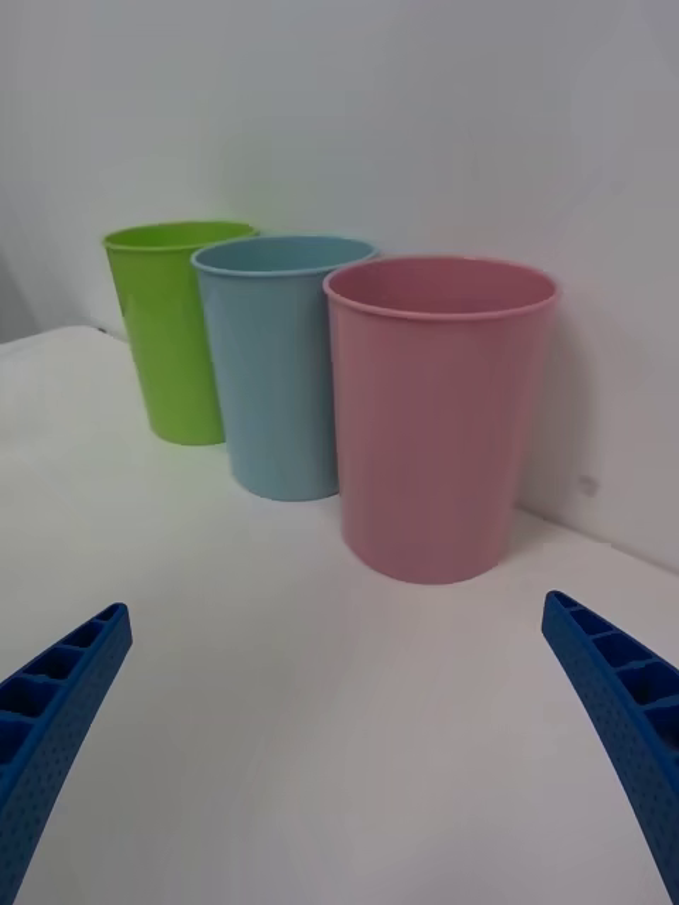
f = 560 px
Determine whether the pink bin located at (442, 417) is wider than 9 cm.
yes

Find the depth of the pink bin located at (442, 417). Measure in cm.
Seen from the camera, the pink bin located at (442, 417) lies at a depth of 36.7 cm.

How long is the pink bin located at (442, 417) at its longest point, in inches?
The real-world length of the pink bin located at (442, 417) comes to approximately 10.4 in.

